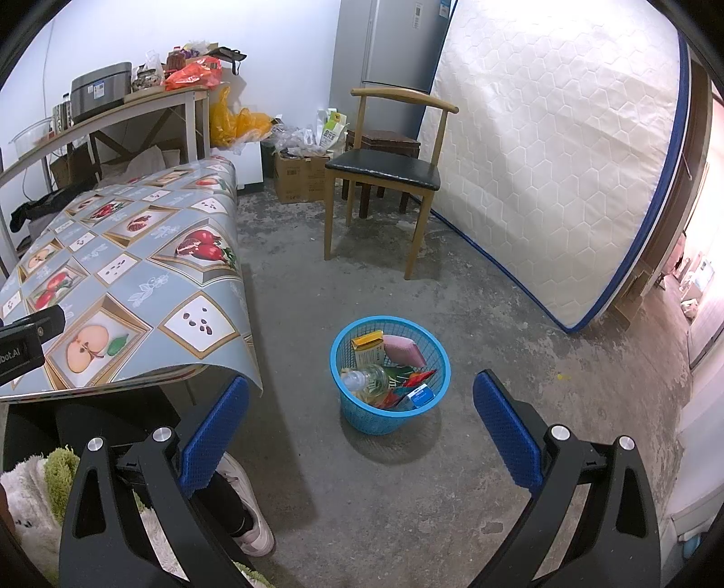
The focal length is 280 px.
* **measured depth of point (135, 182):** 56.3 centimetres
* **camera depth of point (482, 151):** 119.9 centimetres
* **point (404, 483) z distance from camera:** 54.6 centimetres
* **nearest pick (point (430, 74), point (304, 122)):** Point (430, 74)
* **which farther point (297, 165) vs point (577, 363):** Point (297, 165)
